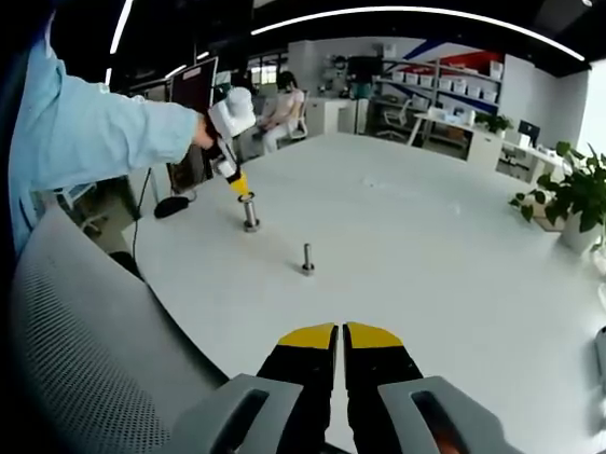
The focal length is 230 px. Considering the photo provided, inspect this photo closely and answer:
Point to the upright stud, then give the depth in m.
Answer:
(250,215), 0.460 m

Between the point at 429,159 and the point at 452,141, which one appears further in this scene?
the point at 452,141

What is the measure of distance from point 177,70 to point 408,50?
19.886 ft

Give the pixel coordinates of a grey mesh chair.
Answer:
(90, 343)

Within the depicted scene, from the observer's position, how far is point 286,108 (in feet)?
7.649

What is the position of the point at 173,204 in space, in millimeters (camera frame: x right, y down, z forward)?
(-363, -60, 557)

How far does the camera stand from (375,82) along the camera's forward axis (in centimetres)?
453.4

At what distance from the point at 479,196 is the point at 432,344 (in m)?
0.583

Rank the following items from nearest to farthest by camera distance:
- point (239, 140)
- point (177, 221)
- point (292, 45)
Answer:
point (177, 221) < point (239, 140) < point (292, 45)

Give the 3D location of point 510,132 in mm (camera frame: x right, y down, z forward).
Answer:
(2558, -1212, 1770)

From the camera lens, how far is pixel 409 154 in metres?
0.899

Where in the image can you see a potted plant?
[587,196]

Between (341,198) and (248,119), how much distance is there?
32.5cm

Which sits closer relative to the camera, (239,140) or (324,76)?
(239,140)

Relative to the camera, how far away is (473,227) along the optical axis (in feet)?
1.464

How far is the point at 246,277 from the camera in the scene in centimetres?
37.3

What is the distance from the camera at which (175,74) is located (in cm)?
75.6

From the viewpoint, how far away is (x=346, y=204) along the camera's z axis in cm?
55.3

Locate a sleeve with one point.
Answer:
[90,137]

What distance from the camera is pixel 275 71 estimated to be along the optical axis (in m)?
5.395

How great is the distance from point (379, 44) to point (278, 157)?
5593 millimetres
